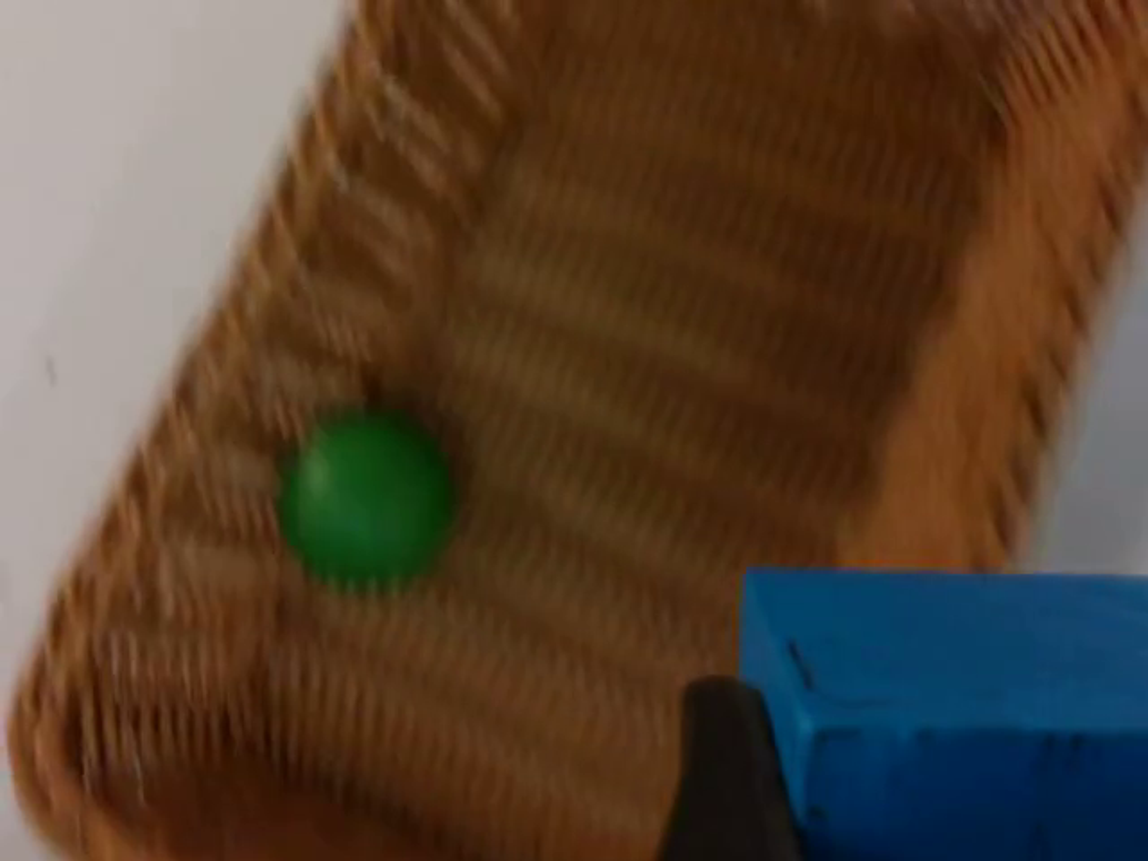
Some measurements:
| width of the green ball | 1.7 inches |
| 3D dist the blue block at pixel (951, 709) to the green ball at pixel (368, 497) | 7.1 inches |
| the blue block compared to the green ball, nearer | The blue block |
